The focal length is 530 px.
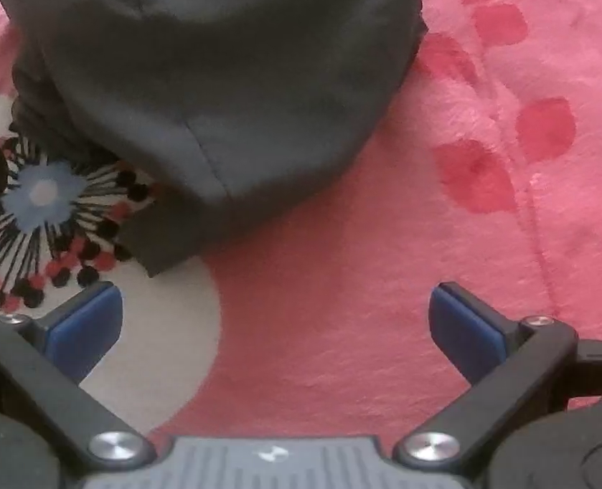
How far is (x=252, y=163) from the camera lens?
21.7 cm

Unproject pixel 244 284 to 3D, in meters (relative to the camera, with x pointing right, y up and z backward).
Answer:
(-0.024, -0.017, -0.233)

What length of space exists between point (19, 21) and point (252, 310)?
212 mm

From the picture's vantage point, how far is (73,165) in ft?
0.866

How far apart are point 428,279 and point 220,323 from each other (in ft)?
0.304

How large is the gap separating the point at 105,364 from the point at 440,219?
165 mm

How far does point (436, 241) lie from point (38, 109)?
0.216m

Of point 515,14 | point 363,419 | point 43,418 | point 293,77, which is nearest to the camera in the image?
point 43,418

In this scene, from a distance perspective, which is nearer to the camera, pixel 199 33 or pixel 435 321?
pixel 435 321

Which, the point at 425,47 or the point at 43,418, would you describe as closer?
the point at 43,418

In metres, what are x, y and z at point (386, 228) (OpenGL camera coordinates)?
(0.040, 0.007, -0.247)

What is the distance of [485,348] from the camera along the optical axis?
10.9cm

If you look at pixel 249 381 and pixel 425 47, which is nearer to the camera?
pixel 249 381

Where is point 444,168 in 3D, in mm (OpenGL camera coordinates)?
(73, 38, -265)

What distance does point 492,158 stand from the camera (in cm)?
27.1

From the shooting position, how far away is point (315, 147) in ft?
0.751

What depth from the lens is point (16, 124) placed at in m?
0.270

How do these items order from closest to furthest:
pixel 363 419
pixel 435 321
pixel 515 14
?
1. pixel 435 321
2. pixel 363 419
3. pixel 515 14

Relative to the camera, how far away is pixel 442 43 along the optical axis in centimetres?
31.1

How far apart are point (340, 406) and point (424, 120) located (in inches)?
6.17

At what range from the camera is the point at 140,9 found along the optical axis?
8.74 inches

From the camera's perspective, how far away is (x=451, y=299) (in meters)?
0.129

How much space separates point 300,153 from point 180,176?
52 mm
